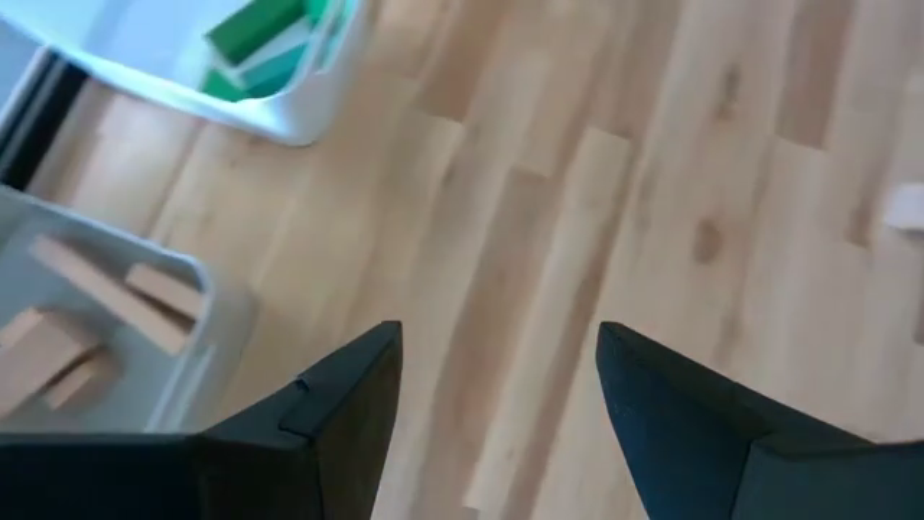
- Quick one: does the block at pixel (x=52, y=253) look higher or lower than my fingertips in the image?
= higher
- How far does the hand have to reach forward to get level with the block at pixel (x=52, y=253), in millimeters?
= 176
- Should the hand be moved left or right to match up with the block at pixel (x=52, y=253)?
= left
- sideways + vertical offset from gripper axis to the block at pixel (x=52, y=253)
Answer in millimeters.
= left by 268, down by 36
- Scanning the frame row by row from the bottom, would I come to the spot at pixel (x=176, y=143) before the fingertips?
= no
